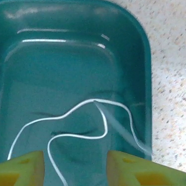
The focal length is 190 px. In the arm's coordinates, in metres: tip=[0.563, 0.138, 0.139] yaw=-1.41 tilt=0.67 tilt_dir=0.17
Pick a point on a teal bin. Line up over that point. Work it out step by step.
Teal bin: pixel (62, 32)
Going straight down, the gripper lands at: (76, 144)
Error right in the image ≈ -0.013 m
Error up in the image ≈ 0.119 m
Image right, in the arm's axes = (cos(yaw), sin(yaw)) = (cos(-1.41), sin(-1.41)) = (0.160, -0.987)
Image up, in the arm's axes = (-sin(yaw), cos(yaw)) = (0.987, 0.160)
Move = error right × image right + error up × image up = -0.013 × (0.160, -0.987) + 0.119 × (0.987, 0.160) = (0.115, 0.032) m
Goal = tip + move = (0.563, 0.138) + (0.115, 0.032) = (0.678, 0.170) m
Distance to move = √(0.115² + 0.032²) = 0.119 m
Lined up already (within 0.02 m)? 0.119 ≥ 0.02, so no
